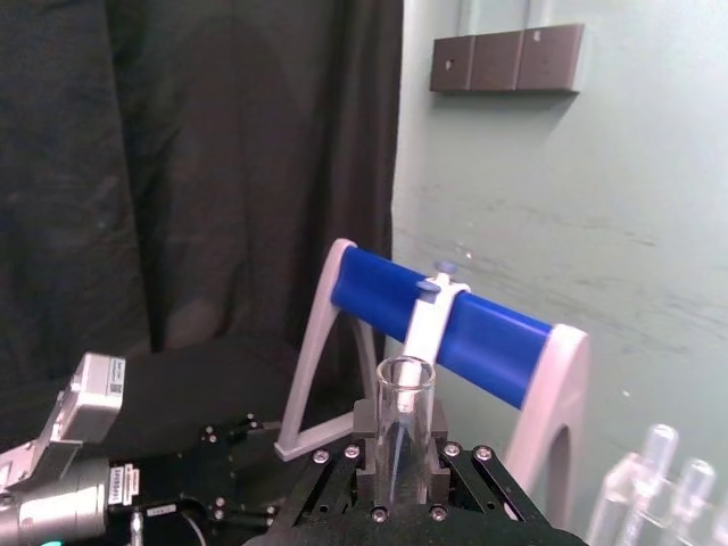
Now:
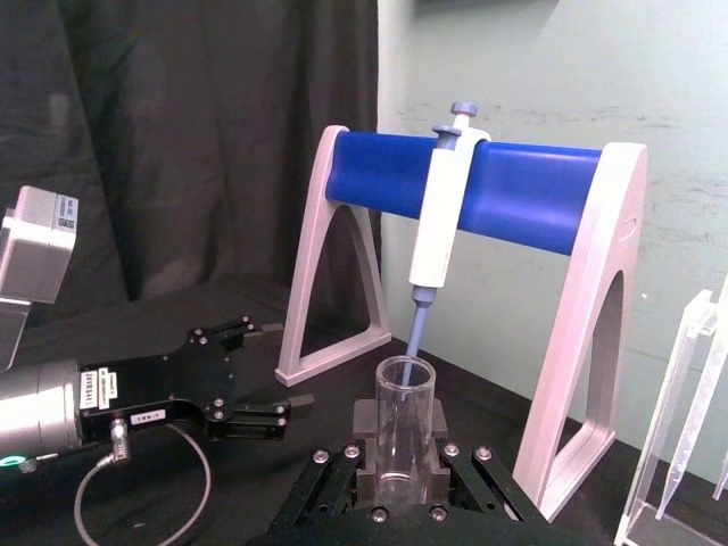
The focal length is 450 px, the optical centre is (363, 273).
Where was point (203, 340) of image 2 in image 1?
[212, 438]
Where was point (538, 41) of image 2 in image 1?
[542, 149]
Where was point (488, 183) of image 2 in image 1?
[462, 331]
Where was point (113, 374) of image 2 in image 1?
[136, 471]
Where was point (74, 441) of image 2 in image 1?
[101, 530]
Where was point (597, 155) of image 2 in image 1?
[547, 331]
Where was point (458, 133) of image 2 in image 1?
[439, 290]
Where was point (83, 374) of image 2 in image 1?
[113, 470]
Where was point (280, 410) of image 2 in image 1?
[270, 510]
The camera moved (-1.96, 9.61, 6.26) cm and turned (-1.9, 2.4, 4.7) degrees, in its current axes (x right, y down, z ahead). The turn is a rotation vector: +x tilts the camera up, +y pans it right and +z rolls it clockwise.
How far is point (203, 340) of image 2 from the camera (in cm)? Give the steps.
In image 1: (212, 438)
Lens distortion: small
Without the rotation = (212, 438) rotated by (1.9, -2.4, -4.7) degrees = (206, 436)
Parallax in y = 436 - 340 = 96 px
Pixels from centre = 436 - 273 = 163 px
Depth = (focal length * move down - pixels from centre * move ahead) / parallax = (450 * 9.61 - 163 * 6.26) / 96 = (4324.5 - 1020.38) / 96 = 3304.12 / 96 = 34.4 cm
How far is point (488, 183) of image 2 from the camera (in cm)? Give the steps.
In image 1: (462, 331)
Lens distortion: small
Without the rotation = (462, 331) rotated by (1.9, -2.4, -4.7) degrees = (446, 308)
Parallax in y = 308 - 183 = 125 px
Pixels from centre = 308 - 273 = 35 px
Depth = (focal length * move down - pixels from centre * move ahead) / parallax = (450 * 9.61 - 35 * 6.26) / 125 = (4324.5 - 219.1) / 125 = 4105.4 / 125 = 32.8 cm
